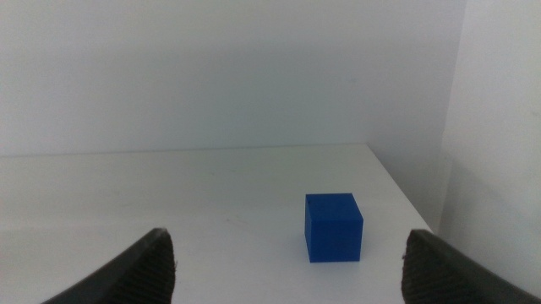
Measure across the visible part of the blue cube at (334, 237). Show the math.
Physical span ≈ 6.8 cm
Opposite edges: (334, 193), (334, 262)
Span in the image = 262 - 193 = 69 px
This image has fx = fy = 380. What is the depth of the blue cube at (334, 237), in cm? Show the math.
Distance from the camera = focal length · physical span / span in the image = 380 · 6.8 / 69 = 37.4 cm
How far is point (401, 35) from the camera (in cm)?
60.4
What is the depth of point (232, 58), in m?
0.61
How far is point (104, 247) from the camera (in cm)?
41.4
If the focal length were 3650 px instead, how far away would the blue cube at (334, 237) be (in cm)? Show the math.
Distance from the camera = focal length · physical span / span in the image = 3650 · 6.8 / 69 = 359.7 cm
